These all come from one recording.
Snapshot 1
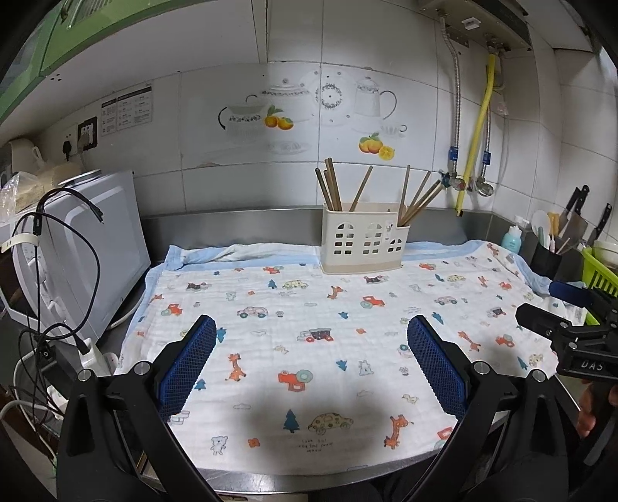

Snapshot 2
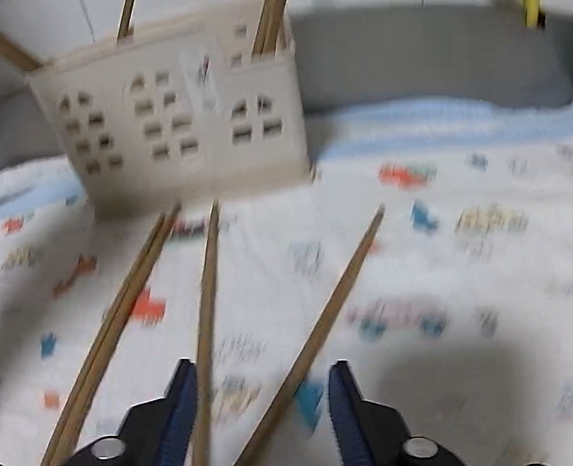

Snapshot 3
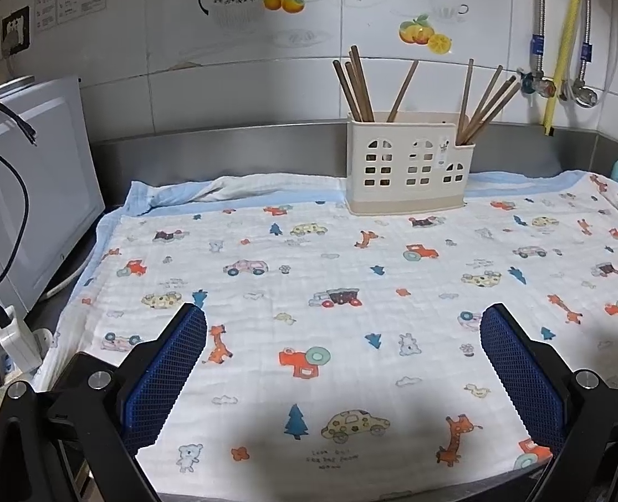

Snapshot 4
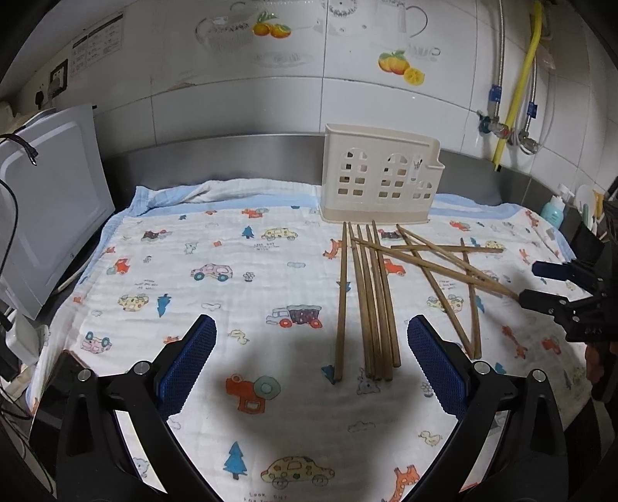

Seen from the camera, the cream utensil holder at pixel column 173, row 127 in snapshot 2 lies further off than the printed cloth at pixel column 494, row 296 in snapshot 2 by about 65 millimeters.
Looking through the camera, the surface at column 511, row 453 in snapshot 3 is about 194 millimeters away.
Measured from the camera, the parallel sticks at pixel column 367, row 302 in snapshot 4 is 247 millimeters away.
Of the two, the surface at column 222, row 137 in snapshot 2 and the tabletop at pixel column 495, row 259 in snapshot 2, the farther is the surface at column 222, row 137 in snapshot 2.
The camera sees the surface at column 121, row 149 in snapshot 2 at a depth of 289 millimeters.
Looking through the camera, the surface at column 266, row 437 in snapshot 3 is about 233 millimeters away.
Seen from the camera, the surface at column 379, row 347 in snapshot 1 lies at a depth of 329 millimeters.
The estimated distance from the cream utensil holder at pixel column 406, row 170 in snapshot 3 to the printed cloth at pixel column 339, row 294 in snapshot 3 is 216 millimeters.
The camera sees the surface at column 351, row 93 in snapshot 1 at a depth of 470 millimeters.
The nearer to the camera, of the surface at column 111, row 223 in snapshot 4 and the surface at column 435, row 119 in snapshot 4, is the surface at column 111, row 223 in snapshot 4.
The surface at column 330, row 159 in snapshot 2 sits 351 millimeters from the camera.
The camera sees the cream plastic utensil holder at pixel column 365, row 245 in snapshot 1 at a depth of 489 millimeters.
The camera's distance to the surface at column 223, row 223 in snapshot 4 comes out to 349 millimeters.
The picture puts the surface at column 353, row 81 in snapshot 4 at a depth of 346 millimeters.
